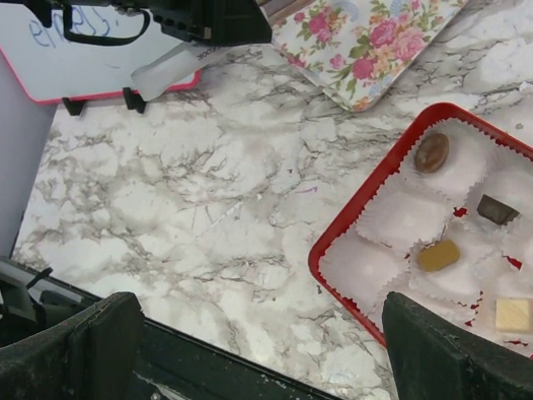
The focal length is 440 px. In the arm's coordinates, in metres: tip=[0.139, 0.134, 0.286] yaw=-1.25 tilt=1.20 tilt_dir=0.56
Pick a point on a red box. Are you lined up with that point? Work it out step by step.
Red box: at (438, 112)
Going straight down, the gripper lands at: (435, 338)
Error right in the picture ~ 0.030 m
Error up in the picture ~ 0.183 m
Picture right, in the arm's axes = (cos(yaw), sin(yaw)) = (cos(-1.25), sin(-1.25)) = (0.315, -0.949)
Picture up, in the arm's axes = (-sin(yaw), cos(yaw)) = (0.949, 0.315)
Move = error right * picture right + error up * picture up = 0.030 * (0.315, -0.949) + 0.183 * (0.949, 0.315) = (0.183, 0.029) m
Goal = tip + move = (0.139, 0.134) + (0.183, 0.029) = (0.322, 0.163) m
Length of the move = sqrt(0.183**2 + 0.029**2) = 0.185 m
Lined up (within 0.02 m)? 0.185 >= 0.02, so no
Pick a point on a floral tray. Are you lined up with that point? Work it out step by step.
Floral tray: at (352, 41)
Going straight down, the gripper lands at: (435, 338)
Error right in the picture ~ -0.055 m
Error up in the picture ~ 0.317 m
Picture right, in the arm's axes = (cos(yaw), sin(yaw)) = (cos(-1.25), sin(-1.25)) = (0.315, -0.949)
Picture up, in the arm's axes = (-sin(yaw), cos(yaw)) = (0.949, 0.315)
Move = error right * picture right + error up * picture up = -0.055 * (0.315, -0.949) + 0.317 * (0.949, 0.315) = (0.284, 0.152) m
Goal = tip + move = (0.139, 0.134) + (0.284, 0.152) = (0.423, 0.286) m
Length of the move = sqrt(0.284**2 + 0.152**2) = 0.322 m
Lined up (within 0.02 m)? 0.322 >= 0.02, so no
